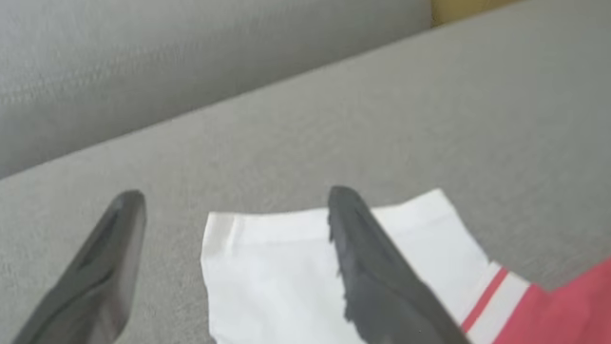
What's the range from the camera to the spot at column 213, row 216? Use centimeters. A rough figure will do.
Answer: About 25 centimeters.
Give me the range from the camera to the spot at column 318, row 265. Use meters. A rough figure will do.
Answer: About 0.23 meters.
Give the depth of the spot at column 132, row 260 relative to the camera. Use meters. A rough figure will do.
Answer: About 0.09 meters.
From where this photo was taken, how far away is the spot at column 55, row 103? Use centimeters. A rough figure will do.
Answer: About 37 centimeters.
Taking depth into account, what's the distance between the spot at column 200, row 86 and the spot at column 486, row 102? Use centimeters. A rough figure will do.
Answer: About 25 centimeters.
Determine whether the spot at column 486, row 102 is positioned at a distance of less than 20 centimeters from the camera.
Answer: Nope.
